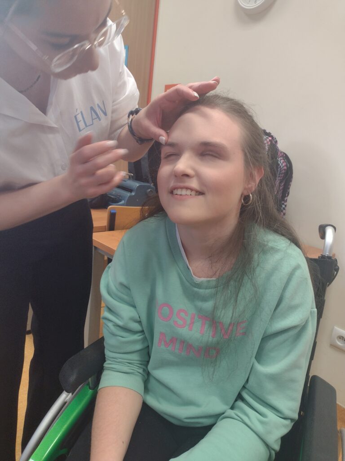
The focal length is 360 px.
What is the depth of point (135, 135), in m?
0.581
